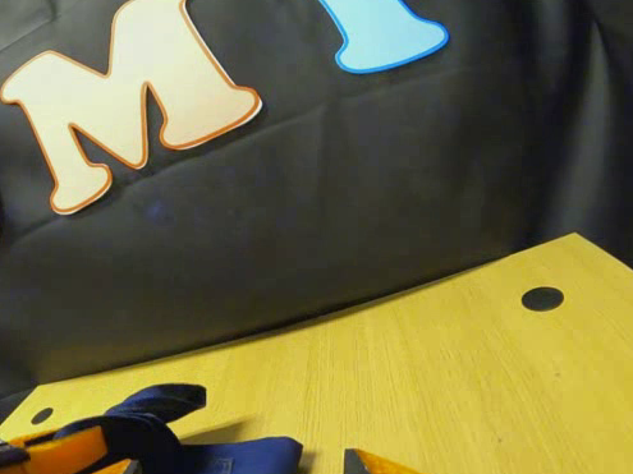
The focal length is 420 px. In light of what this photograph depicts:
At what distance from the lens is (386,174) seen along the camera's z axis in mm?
540

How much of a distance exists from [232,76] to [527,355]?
0.522 metres

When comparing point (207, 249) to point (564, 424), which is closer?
point (564, 424)

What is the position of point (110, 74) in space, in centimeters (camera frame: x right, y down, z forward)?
(-28.4, -28.4, 50.2)

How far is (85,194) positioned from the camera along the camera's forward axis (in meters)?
0.538

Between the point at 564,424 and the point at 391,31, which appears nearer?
the point at 564,424

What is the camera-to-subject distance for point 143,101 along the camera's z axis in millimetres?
513

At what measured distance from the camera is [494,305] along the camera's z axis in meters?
0.471

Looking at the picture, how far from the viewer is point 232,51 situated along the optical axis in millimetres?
503

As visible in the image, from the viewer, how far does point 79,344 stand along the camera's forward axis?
0.641 metres

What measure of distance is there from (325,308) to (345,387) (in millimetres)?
192

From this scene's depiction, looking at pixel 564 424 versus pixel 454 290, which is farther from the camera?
pixel 454 290

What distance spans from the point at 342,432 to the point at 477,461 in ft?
0.482

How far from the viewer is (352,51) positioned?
495 millimetres

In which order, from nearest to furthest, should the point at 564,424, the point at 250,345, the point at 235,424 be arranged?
the point at 564,424 < the point at 235,424 < the point at 250,345

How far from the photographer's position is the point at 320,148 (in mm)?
532

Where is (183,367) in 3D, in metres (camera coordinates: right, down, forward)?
(-0.215, 0.242, 0.611)

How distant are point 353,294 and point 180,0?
1.847ft

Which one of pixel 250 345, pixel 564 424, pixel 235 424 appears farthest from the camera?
pixel 250 345

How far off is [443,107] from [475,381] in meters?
0.381

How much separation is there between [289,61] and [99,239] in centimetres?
40.9

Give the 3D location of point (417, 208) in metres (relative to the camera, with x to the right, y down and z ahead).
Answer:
(0.141, -0.046, 0.553)

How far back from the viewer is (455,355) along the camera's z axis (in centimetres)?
41.5
